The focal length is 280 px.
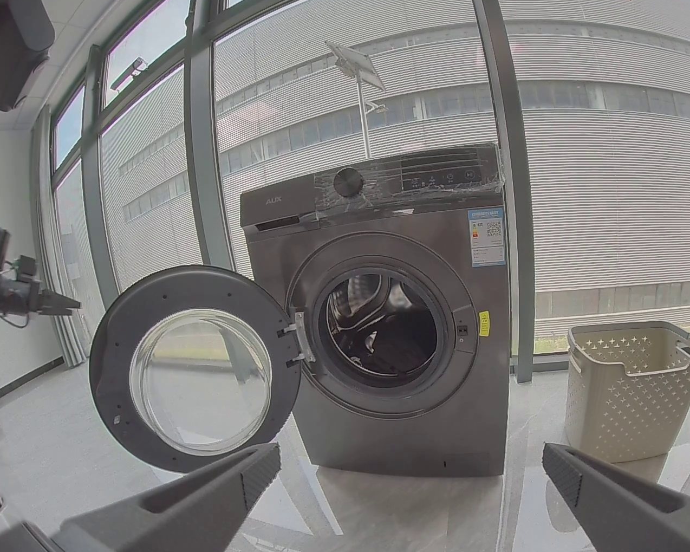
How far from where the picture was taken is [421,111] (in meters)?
1.079

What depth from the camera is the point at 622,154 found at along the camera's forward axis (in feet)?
2.413

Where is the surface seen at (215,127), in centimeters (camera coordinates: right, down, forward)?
(-75.0, -82.9, 147.4)

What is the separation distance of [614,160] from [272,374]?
1.401m

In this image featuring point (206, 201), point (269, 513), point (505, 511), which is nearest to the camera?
point (505, 511)

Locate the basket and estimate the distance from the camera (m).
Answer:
(631, 388), 0.411 m

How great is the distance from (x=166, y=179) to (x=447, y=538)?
2184mm

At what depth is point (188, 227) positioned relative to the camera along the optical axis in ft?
5.411

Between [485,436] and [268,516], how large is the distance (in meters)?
0.639

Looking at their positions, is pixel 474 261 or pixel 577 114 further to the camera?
pixel 577 114

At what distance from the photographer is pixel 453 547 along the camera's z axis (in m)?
0.426

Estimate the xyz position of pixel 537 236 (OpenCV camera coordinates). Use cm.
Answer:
(74.8, -17.4, 94.6)

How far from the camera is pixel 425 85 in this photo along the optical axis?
105.0 centimetres

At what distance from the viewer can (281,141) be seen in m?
1.344

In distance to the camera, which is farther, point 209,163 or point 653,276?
point 209,163

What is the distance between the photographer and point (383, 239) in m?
0.565

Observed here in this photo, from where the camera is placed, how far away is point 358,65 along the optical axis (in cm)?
111.1

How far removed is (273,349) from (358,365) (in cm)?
23.3
